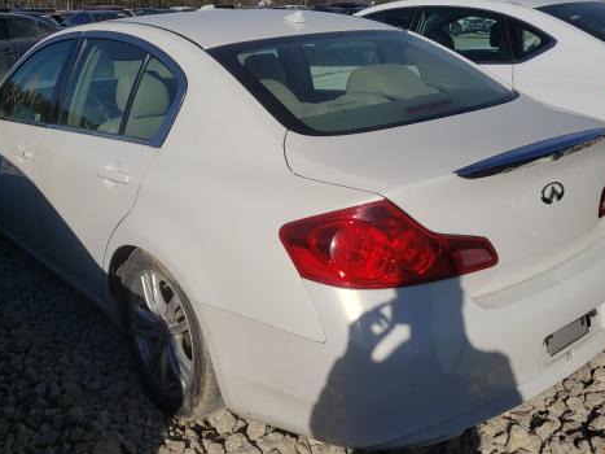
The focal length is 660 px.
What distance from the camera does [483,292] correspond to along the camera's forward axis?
198 cm

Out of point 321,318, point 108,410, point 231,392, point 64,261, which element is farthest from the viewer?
point 64,261

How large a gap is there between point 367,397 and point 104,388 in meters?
1.53

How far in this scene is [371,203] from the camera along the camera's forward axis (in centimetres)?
186

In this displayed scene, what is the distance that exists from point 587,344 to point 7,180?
10.1 feet

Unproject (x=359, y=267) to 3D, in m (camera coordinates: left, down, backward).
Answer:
(-0.16, 0.11, -1.85)

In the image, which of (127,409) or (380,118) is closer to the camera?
(380,118)

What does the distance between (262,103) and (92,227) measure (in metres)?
1.02

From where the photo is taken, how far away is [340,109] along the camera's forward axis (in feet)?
7.96

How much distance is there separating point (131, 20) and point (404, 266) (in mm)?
2063

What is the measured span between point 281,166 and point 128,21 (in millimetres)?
1526

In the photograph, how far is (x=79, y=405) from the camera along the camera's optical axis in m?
2.82

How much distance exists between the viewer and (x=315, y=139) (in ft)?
7.09

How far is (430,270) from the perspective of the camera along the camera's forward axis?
74.1 inches

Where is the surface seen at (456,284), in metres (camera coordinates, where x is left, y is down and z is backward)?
(-0.44, 0.17, -1.92)

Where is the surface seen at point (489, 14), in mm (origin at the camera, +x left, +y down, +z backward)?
(-1388, -1577, -4978)

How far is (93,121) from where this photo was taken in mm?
3006

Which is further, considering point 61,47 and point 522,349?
point 61,47

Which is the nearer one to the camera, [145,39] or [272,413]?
[272,413]

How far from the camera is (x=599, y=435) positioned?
2569 millimetres

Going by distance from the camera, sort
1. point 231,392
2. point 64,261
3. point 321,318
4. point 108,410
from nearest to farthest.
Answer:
point 321,318 < point 231,392 < point 108,410 < point 64,261

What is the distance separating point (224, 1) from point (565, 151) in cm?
6651

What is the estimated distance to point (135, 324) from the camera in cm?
276
